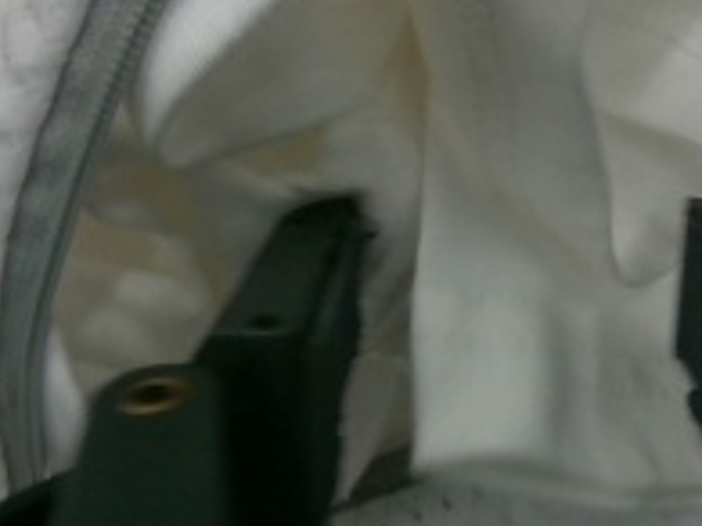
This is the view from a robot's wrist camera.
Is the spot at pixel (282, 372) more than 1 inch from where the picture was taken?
Yes.

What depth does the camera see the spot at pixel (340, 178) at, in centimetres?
10.2

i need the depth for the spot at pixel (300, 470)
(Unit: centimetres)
7.7

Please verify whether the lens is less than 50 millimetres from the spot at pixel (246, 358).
No.

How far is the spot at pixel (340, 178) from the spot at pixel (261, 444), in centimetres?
3.9

